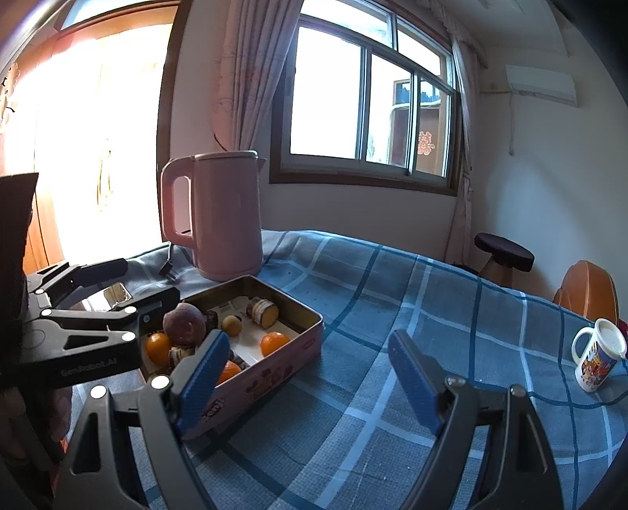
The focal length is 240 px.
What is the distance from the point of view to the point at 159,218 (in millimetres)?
981

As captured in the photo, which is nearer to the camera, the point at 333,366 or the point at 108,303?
the point at 333,366

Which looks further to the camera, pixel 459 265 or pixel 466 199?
pixel 459 265

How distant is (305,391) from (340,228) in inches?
51.59

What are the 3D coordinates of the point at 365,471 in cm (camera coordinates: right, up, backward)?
(4.9, -16.8, -14.1)

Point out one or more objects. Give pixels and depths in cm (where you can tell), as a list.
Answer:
- tin (311, 314): 28.0 cm
- printed mug (598, 360)
- stool (504, 251): 142.9 cm

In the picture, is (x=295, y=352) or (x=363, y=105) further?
(x=363, y=105)

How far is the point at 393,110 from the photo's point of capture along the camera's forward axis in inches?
55.59

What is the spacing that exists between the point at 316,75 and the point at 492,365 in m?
1.503

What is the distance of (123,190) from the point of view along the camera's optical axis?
938 millimetres

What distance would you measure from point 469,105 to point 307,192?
72.34 inches

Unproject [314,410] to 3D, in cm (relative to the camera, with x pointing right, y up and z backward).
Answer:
(0.7, -13.7, -20.4)

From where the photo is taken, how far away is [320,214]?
134.7 centimetres

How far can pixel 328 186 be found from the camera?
4.265 ft

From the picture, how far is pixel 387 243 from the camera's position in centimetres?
172.4

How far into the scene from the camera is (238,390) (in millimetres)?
186

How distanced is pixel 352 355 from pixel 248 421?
0.480 feet

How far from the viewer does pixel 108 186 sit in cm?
93.8
